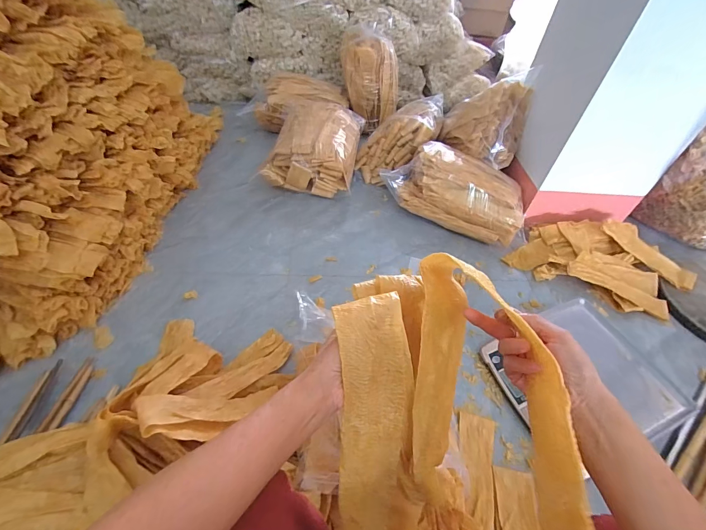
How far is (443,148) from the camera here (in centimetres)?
120.0

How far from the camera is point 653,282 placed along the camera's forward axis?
1095 millimetres

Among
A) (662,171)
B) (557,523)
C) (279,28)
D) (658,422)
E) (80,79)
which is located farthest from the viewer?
(279,28)

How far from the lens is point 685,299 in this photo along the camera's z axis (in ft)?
3.386

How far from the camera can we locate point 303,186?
1.258 m

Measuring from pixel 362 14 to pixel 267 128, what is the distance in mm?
678

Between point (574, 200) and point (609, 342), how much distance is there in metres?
0.667

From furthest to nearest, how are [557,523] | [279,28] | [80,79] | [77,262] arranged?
[279,28]
[80,79]
[77,262]
[557,523]

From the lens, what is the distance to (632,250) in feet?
3.711

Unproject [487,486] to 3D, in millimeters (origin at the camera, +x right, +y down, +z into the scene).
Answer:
(274, 449, 696)

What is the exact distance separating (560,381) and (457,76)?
73.85 inches

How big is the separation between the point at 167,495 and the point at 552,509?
0.991 feet

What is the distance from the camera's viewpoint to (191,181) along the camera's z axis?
1226mm

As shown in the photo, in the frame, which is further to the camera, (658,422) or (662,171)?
(662,171)

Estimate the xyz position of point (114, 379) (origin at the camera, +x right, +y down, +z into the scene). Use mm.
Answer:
(-558, 268, 804)

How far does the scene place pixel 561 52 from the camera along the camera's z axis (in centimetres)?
107.1

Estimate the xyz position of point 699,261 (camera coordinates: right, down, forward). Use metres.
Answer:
(1.229, -0.013, 1.216)

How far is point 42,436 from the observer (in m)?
0.640

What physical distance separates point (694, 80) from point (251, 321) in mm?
1433

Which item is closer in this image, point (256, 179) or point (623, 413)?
point (623, 413)

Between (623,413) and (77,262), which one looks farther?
(77,262)

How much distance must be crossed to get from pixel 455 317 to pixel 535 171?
1001mm

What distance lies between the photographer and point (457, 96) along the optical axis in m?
1.822
